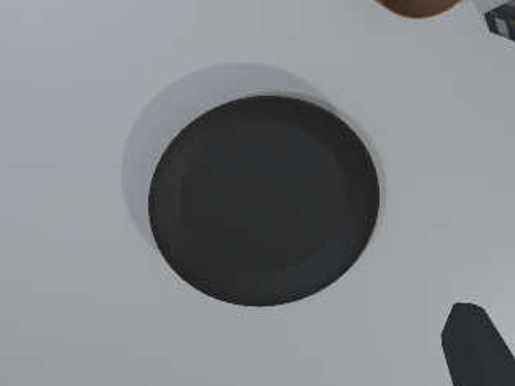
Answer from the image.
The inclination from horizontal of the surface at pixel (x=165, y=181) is 33°.
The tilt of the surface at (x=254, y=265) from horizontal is 1°.
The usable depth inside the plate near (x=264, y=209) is 0.6 inches.
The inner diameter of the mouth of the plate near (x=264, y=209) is 8.0 inches.
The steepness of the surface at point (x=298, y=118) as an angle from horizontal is 28°.
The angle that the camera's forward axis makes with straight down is 24°.
